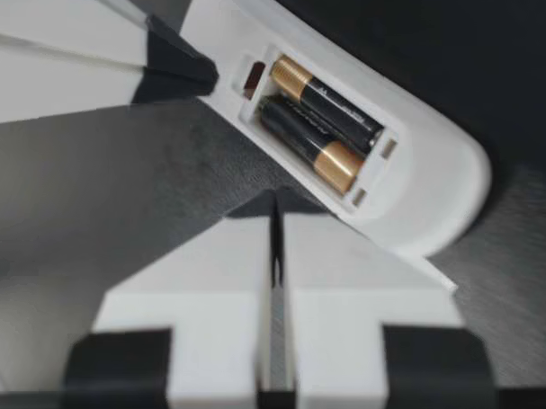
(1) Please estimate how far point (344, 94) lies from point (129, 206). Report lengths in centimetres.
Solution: 16.6
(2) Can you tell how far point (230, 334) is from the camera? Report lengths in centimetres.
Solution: 6.2
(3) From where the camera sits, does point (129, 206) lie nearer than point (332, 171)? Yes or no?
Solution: No
